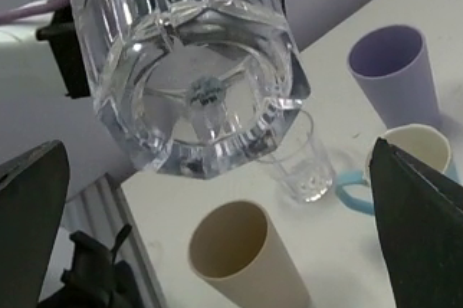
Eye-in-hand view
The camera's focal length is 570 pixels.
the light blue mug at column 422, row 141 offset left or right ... Right: 18.2 cm.
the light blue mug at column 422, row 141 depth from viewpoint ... 54.3 cm.
